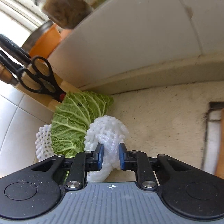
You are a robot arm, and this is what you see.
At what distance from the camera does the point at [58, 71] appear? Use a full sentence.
From the lens, the point at [58, 71] is about 12.1 inches away.

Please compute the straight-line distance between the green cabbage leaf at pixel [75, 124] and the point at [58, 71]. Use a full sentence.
Between the green cabbage leaf at pixel [75, 124] and the point at [58, 71], the distance is 7.8 inches.

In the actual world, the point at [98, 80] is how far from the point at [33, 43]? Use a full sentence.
The actual distance between the point at [98, 80] and the point at [33, 43] is close to 7.5 inches.

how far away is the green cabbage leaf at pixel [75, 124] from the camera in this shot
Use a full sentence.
The z-distance from the camera to the green cabbage leaf at pixel [75, 124] is 7.0 inches.

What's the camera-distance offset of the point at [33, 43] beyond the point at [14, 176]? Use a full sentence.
Along the optical axis, the point at [33, 43] lies beyond the point at [14, 176] by 7.1 inches.

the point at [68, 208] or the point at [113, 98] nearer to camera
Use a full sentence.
When the point at [68, 208] and the point at [113, 98] are compared by distance to the camera, the closer is the point at [68, 208].

